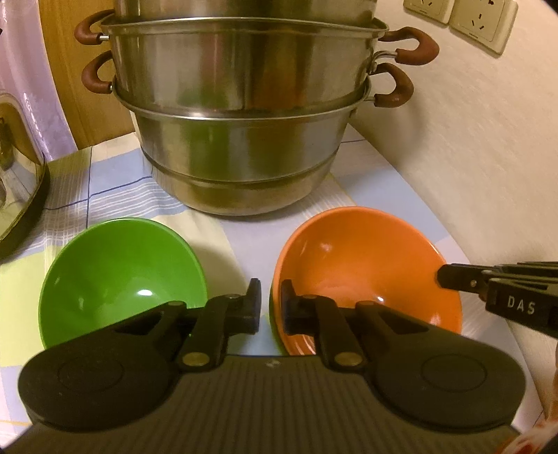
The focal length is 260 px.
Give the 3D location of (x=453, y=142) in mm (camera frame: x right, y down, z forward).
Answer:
(255, -110, 288)

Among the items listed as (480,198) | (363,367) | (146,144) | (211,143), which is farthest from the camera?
(480,198)

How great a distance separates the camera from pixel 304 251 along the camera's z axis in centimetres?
19.6

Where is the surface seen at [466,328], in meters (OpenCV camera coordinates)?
(0.242, 0.134, 0.235)

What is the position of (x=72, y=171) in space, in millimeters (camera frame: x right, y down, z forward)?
(-325, -79, 325)

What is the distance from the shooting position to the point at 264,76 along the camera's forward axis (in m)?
0.155

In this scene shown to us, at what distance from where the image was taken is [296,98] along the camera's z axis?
175mm

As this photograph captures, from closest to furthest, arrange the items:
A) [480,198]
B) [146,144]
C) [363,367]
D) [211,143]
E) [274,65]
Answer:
1. [363,367]
2. [274,65]
3. [211,143]
4. [146,144]
5. [480,198]

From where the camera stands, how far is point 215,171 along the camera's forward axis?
22.1 cm

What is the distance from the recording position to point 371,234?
206 millimetres

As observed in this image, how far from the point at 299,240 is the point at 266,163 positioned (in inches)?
3.10

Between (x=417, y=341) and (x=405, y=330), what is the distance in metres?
0.014

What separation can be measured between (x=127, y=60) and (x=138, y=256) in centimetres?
16.7

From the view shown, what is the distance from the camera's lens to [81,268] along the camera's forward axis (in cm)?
18.2

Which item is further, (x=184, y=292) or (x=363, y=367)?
(x=184, y=292)

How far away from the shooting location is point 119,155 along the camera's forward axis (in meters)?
0.352

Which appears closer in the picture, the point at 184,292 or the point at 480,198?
the point at 184,292

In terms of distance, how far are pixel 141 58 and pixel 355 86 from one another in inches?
7.15

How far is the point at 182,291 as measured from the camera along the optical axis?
20.1 cm

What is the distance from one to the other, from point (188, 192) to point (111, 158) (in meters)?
0.203

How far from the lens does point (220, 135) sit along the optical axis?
0.187 m

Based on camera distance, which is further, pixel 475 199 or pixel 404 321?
pixel 475 199

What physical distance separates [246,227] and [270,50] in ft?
0.650
